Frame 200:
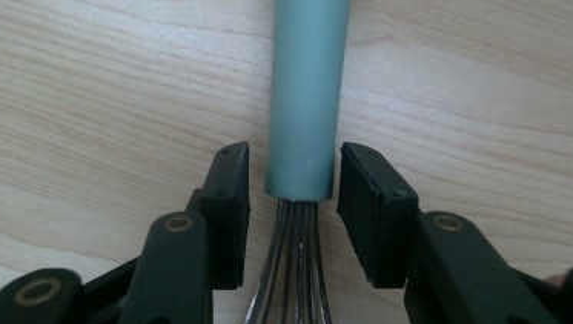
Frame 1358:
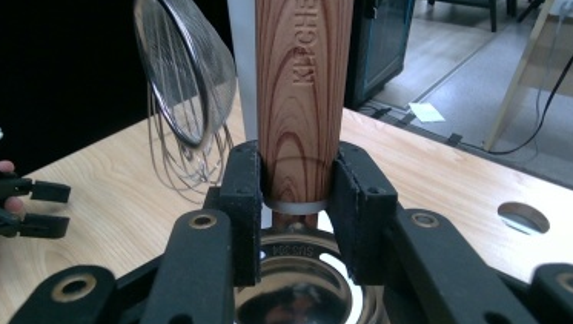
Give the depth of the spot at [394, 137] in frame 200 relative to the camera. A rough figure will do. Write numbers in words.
One hundred twenty-five millimetres.
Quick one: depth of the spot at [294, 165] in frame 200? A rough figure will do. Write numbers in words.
Eighty-nine millimetres.
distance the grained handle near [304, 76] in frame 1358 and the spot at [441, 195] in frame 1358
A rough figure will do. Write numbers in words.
Three hundred eighty-one millimetres.
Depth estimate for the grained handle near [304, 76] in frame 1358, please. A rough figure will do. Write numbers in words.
Eighty-five millimetres.
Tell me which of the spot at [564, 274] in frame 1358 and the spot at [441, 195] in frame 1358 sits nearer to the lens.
The spot at [564, 274] in frame 1358.
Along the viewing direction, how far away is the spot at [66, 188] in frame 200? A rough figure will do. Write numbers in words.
One hundred twenty-two millimetres.
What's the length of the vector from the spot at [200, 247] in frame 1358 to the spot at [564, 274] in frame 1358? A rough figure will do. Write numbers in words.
Sixty-five millimetres.
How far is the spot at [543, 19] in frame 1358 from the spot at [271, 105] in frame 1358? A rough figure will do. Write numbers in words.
One thousand four hundred eighty-seven millimetres.
